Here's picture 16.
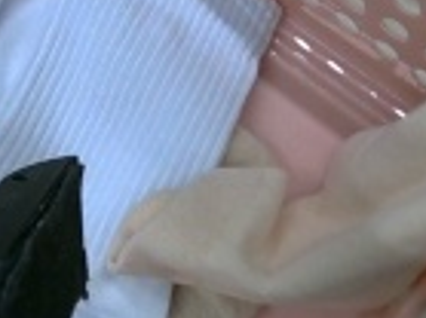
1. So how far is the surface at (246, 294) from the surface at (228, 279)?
0.6 centimeters.
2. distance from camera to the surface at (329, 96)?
22.3 centimeters.
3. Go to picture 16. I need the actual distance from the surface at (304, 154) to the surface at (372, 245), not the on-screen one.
6.8 centimeters.
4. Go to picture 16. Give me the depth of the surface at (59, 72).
20.9 centimeters.
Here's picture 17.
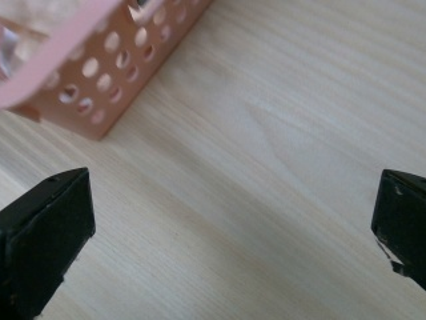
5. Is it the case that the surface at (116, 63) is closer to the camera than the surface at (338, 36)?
Yes.
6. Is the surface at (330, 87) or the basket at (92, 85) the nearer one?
The basket at (92, 85).
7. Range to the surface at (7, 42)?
17.4 centimeters.
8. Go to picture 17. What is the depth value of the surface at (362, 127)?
17.0 centimeters.
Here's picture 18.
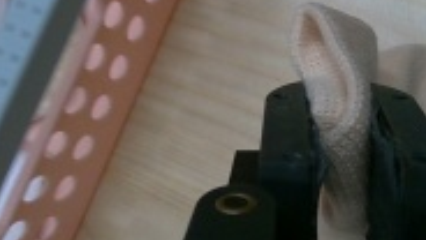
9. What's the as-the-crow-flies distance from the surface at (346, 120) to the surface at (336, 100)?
0.6 centimeters.
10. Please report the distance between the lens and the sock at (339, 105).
9.3 centimeters.
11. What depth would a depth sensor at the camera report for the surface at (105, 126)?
18.9 centimeters.
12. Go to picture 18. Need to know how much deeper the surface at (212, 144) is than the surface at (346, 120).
10.1 centimeters.
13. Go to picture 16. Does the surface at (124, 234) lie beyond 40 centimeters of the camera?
No.
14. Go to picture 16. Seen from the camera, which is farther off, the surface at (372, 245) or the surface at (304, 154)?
The surface at (304, 154).
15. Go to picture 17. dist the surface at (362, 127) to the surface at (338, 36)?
6.0 centimeters.
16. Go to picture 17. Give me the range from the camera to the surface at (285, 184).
16.6 centimeters.
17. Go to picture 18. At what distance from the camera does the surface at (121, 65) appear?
18.1 centimeters.
